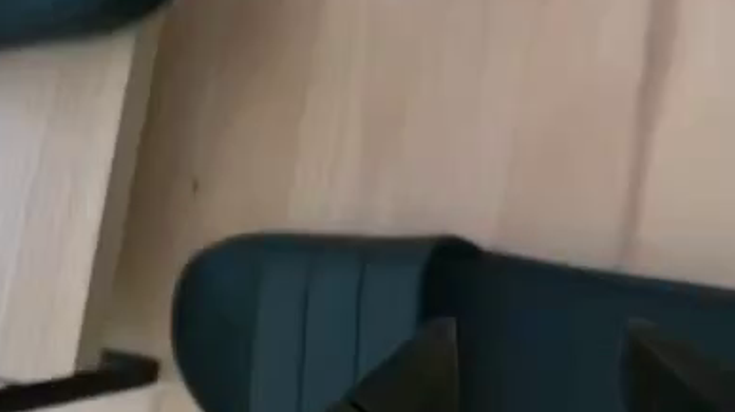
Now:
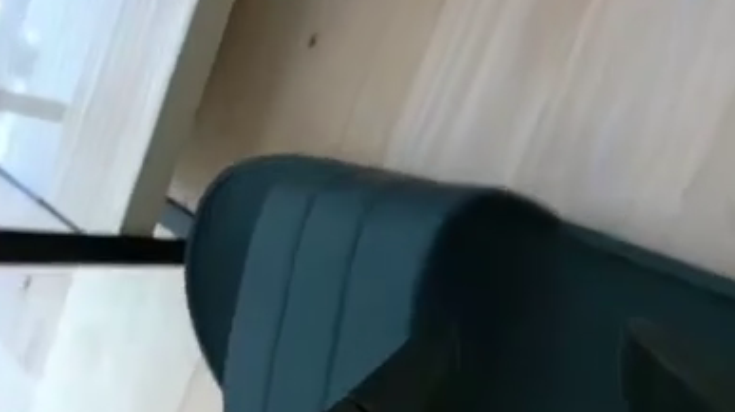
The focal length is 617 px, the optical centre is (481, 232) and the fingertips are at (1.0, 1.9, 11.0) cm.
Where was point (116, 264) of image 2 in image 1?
[61, 403]
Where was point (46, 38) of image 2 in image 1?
out of view
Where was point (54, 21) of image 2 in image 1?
out of view
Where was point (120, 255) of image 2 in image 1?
[67, 394]
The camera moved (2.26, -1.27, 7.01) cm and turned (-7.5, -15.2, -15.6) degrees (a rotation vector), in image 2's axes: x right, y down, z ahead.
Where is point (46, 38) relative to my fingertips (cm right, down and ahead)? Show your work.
In image 1: out of view, so can't triangulate
Depth ~ 22.0 cm
Right of the camera ~ -15.7 cm
Down from the camera ~ -7.0 cm
From the fingertips = (right, down, depth) - fingertips = (-15.7, -7.0, 22.0) - (1.0, 1.9, 11.0) = (-16.7, -8.9, 11.0) cm
Between the fingers? no
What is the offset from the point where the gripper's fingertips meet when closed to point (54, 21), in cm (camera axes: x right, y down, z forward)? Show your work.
In image 1: out of view, so can't triangulate
Depth ~ 21.8 cm
Right of the camera ~ -15.3 cm
Down from the camera ~ -7.6 cm
From the fingertips = (right, down, depth) - fingertips = (-15.3, -7.6, 21.8) - (1.0, 1.9, 11.0) = (-16.3, -9.5, 10.8) cm
Between the fingers? no
